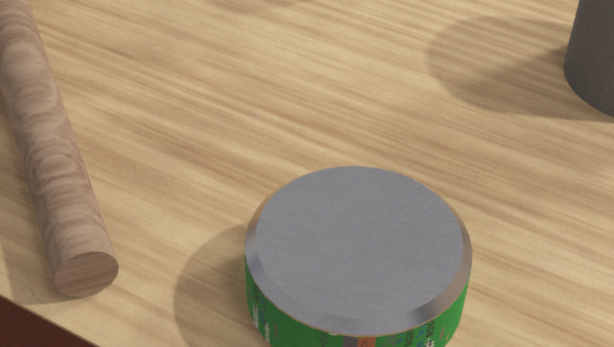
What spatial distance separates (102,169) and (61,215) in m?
0.059

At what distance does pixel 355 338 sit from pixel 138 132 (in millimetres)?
171

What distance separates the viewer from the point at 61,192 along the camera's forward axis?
1.258 ft

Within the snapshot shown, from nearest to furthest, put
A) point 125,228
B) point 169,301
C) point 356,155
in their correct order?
point 169,301 → point 125,228 → point 356,155

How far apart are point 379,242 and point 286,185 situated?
46 mm

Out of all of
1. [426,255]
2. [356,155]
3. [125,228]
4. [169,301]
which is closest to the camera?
[426,255]

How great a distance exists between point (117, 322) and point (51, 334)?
859 mm

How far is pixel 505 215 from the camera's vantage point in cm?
41.5

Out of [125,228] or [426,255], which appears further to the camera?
[125,228]

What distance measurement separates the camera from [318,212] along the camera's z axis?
0.365 meters

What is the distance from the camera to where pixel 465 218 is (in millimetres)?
413

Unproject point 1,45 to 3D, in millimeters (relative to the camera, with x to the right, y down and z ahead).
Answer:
(-146, -61, 459)

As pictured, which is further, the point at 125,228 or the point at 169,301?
the point at 125,228

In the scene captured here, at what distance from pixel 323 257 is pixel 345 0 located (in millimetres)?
226

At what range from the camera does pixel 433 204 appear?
14.55 inches

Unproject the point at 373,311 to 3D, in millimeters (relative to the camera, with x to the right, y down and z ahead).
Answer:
(23, 48, 331)

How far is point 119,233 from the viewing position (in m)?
0.403

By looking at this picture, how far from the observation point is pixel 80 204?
1.248ft

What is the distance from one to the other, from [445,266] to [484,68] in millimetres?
174

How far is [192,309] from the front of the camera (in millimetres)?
374

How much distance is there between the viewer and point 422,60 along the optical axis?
0.496 meters

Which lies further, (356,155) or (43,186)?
(356,155)

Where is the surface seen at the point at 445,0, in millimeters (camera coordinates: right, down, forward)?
(77, -97, 537)
